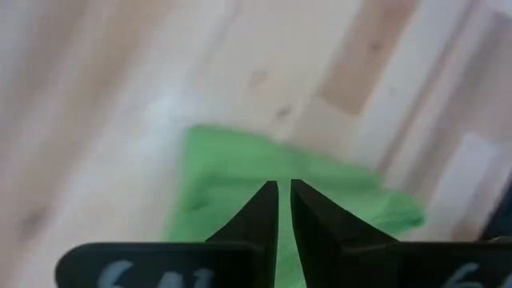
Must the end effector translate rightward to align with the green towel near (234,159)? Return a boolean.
false

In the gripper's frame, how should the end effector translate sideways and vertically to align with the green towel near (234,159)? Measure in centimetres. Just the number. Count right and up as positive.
[-2.9, -2.2]

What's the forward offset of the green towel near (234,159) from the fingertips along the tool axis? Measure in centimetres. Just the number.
8.9

